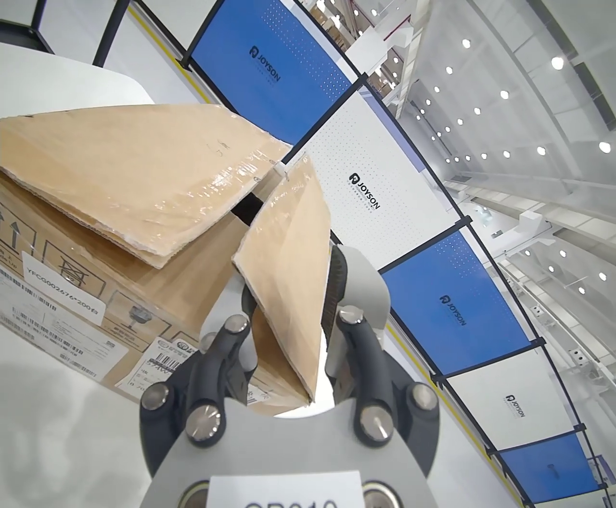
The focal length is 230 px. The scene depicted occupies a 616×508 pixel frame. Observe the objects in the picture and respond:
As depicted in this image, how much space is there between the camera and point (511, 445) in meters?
2.433

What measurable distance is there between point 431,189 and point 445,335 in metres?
1.530

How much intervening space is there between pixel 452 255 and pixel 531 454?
102.34 inches

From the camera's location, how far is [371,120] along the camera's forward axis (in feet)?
6.469

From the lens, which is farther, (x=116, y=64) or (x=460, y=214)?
(x=460, y=214)

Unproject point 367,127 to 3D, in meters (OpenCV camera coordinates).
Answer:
(0.632, -1.136, 2.004)

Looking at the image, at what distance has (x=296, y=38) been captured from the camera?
74.76 inches

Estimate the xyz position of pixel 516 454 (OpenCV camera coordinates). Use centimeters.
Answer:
(260.1, 230.0, 244.5)

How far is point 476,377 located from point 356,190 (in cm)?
235.4

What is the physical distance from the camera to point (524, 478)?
8.208ft

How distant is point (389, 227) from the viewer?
2.275 meters

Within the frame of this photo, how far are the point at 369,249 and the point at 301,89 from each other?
5.490ft

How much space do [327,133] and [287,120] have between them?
16.65 inches

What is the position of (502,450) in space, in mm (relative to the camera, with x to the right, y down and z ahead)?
(2443, 2253, 2498)

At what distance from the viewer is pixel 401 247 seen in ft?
7.554

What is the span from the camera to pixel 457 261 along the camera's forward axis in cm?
215.0

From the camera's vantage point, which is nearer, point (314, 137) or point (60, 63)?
point (60, 63)

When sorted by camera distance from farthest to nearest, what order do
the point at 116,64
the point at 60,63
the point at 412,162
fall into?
the point at 412,162 → the point at 116,64 → the point at 60,63

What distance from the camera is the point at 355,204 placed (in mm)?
2308

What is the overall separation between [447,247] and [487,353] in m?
1.206

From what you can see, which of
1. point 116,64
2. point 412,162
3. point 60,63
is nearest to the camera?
point 60,63

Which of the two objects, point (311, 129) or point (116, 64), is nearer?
point (116, 64)

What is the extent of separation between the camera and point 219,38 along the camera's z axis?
2.100 metres
